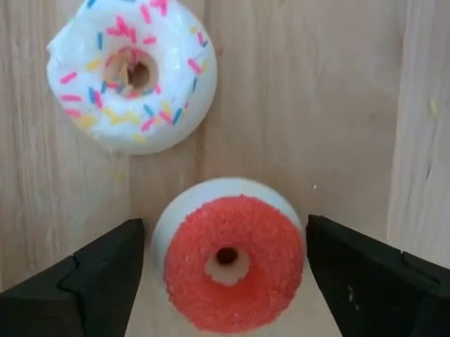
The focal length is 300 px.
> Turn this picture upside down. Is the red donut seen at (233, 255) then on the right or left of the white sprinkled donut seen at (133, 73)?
left
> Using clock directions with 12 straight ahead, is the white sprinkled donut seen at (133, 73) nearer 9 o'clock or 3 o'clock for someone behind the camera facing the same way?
9 o'clock
